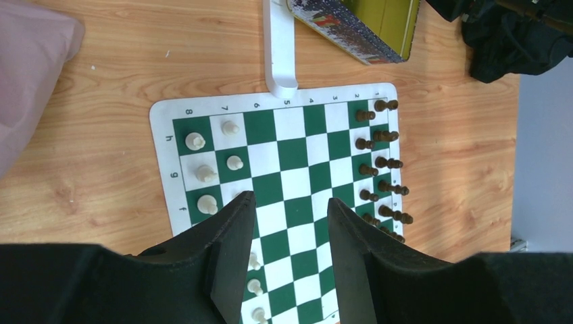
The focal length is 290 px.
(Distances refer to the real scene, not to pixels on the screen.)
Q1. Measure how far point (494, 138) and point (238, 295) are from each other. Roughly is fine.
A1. Around 64cm, point to point.

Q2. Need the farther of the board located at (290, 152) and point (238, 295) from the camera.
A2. The board located at (290, 152) is further.

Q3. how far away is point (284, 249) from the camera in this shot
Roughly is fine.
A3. About 37cm.

